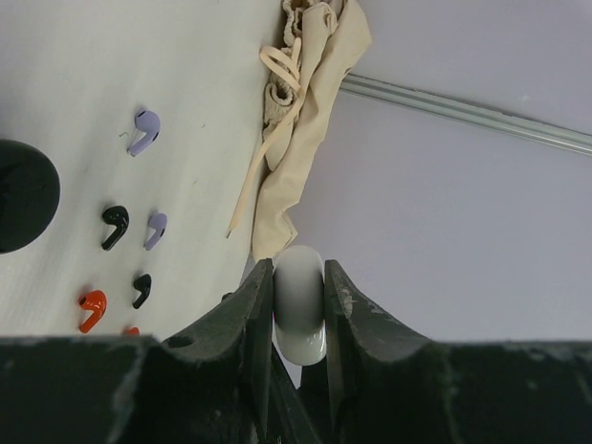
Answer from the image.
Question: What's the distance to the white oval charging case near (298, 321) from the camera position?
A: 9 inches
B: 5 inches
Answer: B

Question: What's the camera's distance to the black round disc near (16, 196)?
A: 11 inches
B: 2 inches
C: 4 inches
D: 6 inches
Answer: D

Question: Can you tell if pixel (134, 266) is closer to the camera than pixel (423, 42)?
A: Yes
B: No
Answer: A

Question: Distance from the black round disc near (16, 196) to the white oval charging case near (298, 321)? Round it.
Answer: 5 inches

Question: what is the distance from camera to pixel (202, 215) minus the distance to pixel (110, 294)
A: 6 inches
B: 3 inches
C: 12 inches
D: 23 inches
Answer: A

